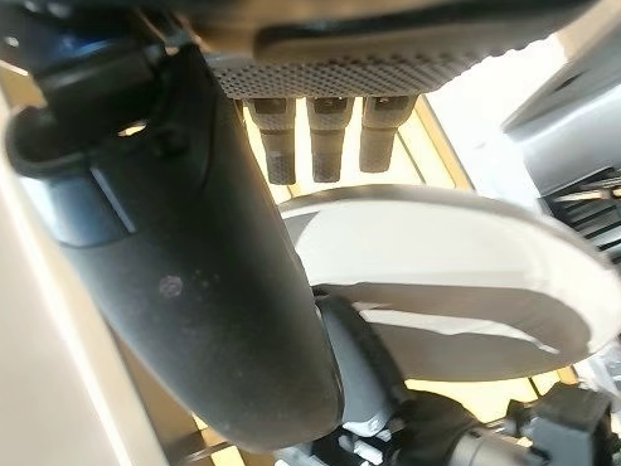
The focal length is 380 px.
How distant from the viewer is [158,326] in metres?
0.06

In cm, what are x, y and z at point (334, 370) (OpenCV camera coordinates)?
(0.6, 3.6, 9.8)

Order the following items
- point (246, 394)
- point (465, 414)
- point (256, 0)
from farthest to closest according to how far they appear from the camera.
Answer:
point (465, 414) → point (246, 394) → point (256, 0)

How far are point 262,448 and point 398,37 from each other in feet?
0.32

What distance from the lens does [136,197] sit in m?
0.05

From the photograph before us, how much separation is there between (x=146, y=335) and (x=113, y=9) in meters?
0.05

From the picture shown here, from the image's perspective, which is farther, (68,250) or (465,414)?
(465,414)

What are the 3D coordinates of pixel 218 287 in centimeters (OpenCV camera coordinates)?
(-1.5, 0.9, 6.1)

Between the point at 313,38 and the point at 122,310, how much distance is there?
0.170 feet

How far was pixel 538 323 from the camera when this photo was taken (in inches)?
10.59

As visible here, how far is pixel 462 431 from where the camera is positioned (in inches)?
7.71

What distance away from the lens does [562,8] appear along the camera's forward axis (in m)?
0.05

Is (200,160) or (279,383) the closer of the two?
(200,160)

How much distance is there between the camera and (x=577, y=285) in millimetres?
227

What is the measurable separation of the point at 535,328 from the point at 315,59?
0.28 metres

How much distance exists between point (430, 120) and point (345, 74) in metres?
0.65

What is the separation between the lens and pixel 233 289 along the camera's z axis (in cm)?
6.2

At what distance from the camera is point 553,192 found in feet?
1.70

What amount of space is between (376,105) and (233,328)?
91mm

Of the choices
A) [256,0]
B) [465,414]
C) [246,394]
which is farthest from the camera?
[465,414]

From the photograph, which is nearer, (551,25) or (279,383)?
(551,25)

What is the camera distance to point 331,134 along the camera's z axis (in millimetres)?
143

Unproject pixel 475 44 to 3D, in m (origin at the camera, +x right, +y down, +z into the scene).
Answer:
(0.025, -0.029, 0.061)
